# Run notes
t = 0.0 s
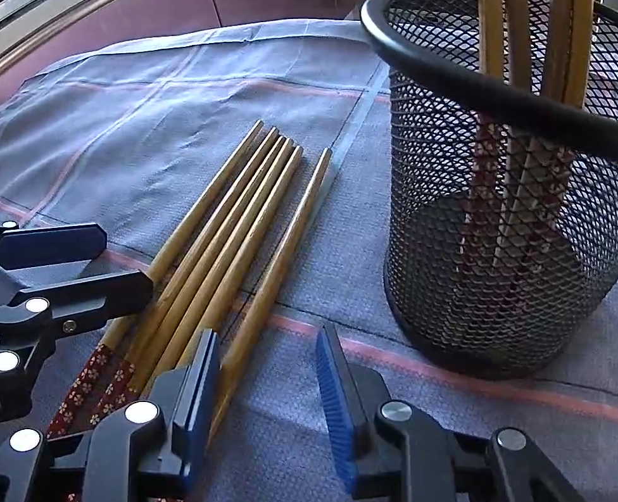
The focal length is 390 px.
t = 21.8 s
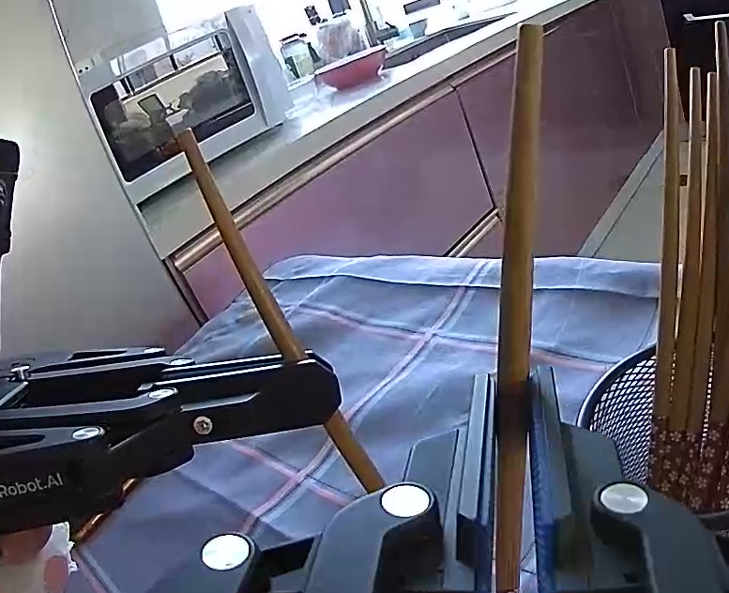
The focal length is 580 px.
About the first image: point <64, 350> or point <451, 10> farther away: Point <64, 350>
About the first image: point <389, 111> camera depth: 21 centimetres
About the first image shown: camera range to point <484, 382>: 11 centimetres
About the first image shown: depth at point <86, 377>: 12 centimetres
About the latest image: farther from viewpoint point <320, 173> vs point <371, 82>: Point <371, 82>
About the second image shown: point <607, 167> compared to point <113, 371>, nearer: Point <113, 371>
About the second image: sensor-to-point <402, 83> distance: 104 centimetres
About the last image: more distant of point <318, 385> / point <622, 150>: Point <622, 150>
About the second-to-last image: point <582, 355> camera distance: 11 centimetres
